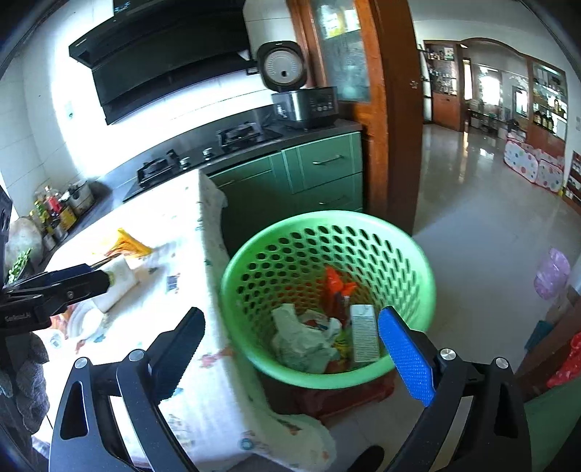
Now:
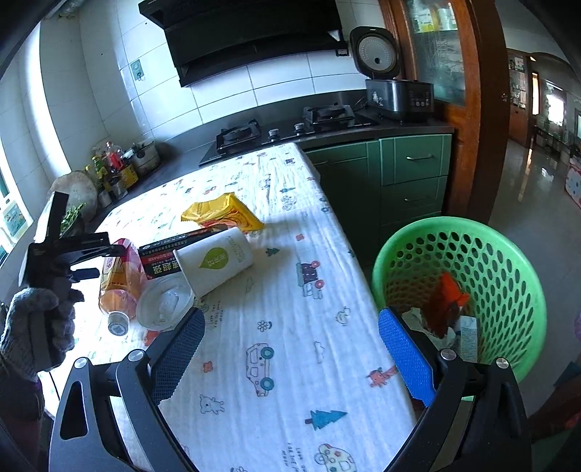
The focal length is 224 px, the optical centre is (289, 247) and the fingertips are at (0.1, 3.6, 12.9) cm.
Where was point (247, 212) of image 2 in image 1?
[134, 241]
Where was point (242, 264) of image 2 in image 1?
[128, 283]
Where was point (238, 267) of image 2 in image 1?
[126, 286]
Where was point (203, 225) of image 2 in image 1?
[106, 256]
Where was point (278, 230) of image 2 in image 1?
[161, 251]
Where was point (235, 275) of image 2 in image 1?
[127, 292]
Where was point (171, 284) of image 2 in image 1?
[91, 305]
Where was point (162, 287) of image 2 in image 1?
[84, 309]
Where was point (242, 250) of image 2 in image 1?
[125, 272]
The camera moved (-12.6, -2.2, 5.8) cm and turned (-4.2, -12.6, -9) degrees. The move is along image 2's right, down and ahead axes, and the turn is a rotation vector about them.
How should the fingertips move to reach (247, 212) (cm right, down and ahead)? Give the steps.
Same point in image 1: (134, 241)
Lens distortion: too large to triangulate
Estimated depth ≈ 31.2 cm
Right of the camera ≈ -6.1 cm
Down from the camera ≈ -4.9 cm
From the fingertips = (right, down, depth) - fingertips = (-6.1, -4.9, 31.2) - (0.1, 3.6, 12.9) = (-6.2, -8.5, 18.3) cm
Between the fingers? no
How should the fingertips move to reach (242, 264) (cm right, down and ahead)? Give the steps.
Same point in image 1: (128, 283)
Lens distortion: too large to triangulate
Estimated depth ≈ 25.7 cm
Right of the camera = (x - centre x) × depth / focal length = (242 - 289) × 25.7 / 224 = -5.4 cm
Down from the camera = (y - centre y) × depth / focal length = (264 - 247) × 25.7 / 224 = 2.0 cm
From the fingertips = (right, down, depth) - fingertips = (-5.4, 2.0, 25.7) - (0.1, 3.6, 12.9) = (-5.5, -1.6, 12.8) cm
Between the fingers? no
